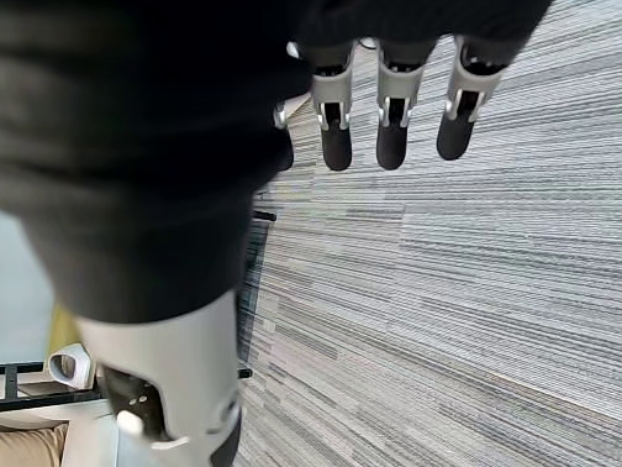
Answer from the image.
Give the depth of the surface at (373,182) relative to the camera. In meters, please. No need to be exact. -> 0.89 m
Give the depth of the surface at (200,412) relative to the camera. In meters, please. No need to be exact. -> 0.07 m
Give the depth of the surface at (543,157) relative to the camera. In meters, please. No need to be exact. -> 0.62 m
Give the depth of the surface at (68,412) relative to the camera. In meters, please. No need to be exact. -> 1.18 m
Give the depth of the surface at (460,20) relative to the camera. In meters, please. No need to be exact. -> 0.07 m
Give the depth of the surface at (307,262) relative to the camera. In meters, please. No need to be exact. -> 1.04 m
